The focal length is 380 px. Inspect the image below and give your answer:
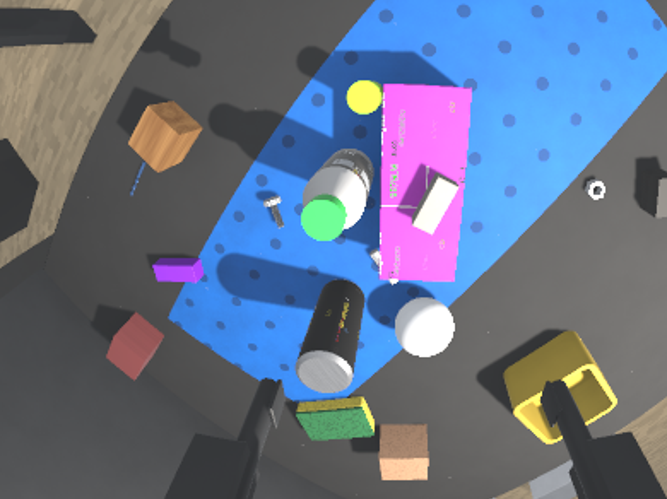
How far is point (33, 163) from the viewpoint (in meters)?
1.52

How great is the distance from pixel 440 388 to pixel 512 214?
267mm

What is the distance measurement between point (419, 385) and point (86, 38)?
1680 mm

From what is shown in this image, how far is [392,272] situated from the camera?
347 millimetres

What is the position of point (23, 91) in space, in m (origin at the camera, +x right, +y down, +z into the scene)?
(-1.625, -0.759, 1.359)

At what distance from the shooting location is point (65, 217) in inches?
18.77

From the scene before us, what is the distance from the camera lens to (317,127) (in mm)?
365

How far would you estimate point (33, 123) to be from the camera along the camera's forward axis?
142.3cm

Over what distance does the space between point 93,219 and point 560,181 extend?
0.60 meters

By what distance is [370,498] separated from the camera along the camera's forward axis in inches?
25.80

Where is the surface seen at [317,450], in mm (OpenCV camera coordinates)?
(-39, 349, 595)

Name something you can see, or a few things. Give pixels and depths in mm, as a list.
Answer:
- can [332, 339]: 334 mm
- bolt [276, 209]: 398 mm
- ball [424, 327]: 374 mm
- bottle [334, 192]: 266 mm
- nut [599, 190]: 331 mm
- box [409, 170]: 303 mm

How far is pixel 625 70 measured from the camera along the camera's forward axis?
0.899 feet

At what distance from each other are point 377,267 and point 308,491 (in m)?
0.52

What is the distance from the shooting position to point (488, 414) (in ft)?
1.64
